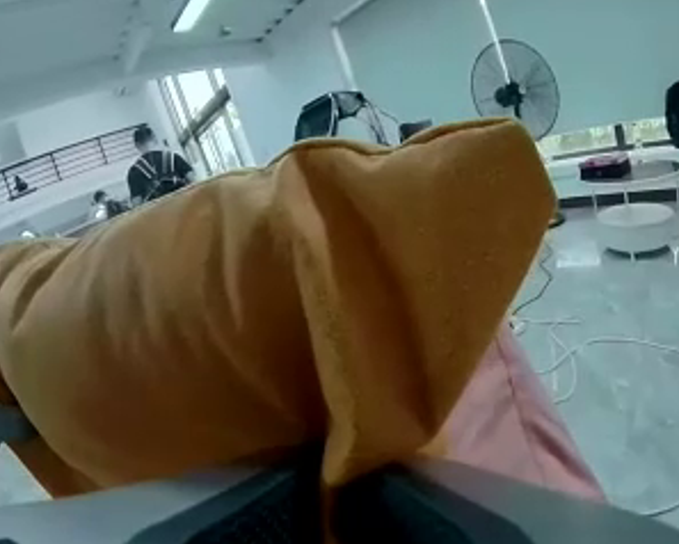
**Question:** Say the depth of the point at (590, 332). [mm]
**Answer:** 1237 mm

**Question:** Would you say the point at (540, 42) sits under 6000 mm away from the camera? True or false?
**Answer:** true

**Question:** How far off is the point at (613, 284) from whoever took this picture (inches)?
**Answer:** 57.8 in

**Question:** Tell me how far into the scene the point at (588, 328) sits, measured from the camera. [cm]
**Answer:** 127.1 cm

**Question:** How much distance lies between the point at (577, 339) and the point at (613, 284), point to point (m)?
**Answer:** 0.509 m

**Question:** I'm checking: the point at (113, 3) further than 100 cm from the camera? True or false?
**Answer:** true

